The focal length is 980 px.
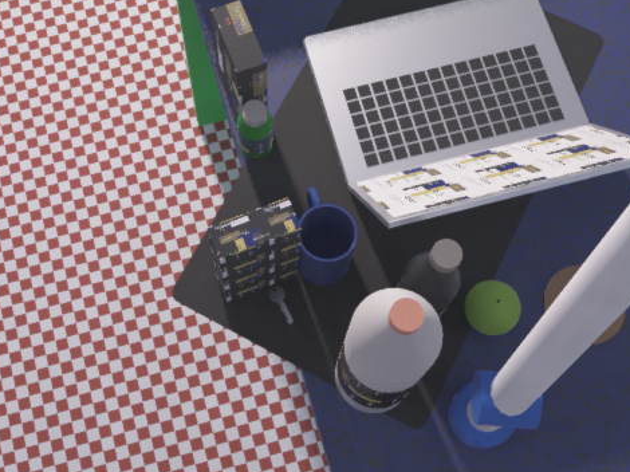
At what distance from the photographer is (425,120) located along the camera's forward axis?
1.25 m

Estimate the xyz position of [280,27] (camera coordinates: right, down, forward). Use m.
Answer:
(-0.046, -0.280, 1.300)

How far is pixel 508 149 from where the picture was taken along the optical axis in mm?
1217

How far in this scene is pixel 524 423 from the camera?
3.303 ft

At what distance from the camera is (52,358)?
186.8 cm

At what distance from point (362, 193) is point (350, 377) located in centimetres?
23.6

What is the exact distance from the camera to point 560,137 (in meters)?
1.22

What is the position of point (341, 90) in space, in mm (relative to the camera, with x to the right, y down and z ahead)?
(34, -188, 1261)

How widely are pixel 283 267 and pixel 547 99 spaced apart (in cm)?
41.8

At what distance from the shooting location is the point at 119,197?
1.97 m

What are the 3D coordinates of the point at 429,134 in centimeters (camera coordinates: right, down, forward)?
(14.6, -12.9, 124.6)

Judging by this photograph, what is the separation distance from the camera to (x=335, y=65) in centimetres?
127.2

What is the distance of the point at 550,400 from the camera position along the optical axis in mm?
1165

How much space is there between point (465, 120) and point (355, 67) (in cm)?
15.7

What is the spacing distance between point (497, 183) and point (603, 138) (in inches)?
6.90

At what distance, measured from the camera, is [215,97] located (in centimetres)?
191.9
